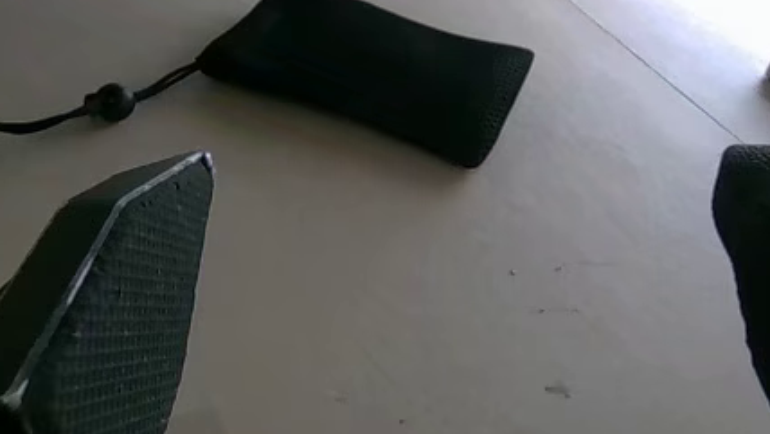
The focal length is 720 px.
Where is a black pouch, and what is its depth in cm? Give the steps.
Position in the image: (364, 81)
Endpoints: (243, 19), (507, 112)
Size in the image = √((507 − 243)² + (112 − 19)²) = 280 px
True size ≈ 14.4 cm
Distance = focal length × true size / size in the image = 720 × 14.4 / 280 = 37.0 cm
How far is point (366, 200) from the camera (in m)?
0.294
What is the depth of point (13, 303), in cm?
6.3
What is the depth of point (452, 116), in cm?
34.6
